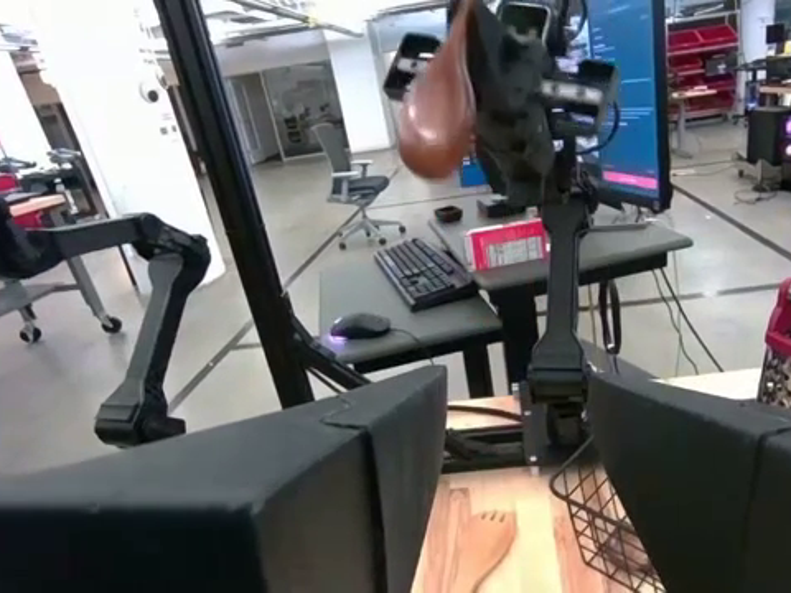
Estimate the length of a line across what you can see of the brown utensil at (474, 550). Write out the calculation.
Actual span ≈ 5.8 cm
Edges: (457, 548), (505, 556)
Apparent span = sqrt((505 - 457)^2 + (556 - 548)^2) = 49 px
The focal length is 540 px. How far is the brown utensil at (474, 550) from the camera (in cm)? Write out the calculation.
Distance from the camera = focal length * actual span / apparent span = 540 * 5.8 / 49 = 63.9 cm
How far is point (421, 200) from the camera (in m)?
5.130
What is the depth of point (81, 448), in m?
2.521
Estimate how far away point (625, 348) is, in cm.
277.0
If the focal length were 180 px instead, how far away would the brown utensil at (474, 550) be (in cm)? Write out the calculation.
Distance from the camera = focal length * actual span / apparent span = 180 * 5.8 / 49 = 21.3 cm
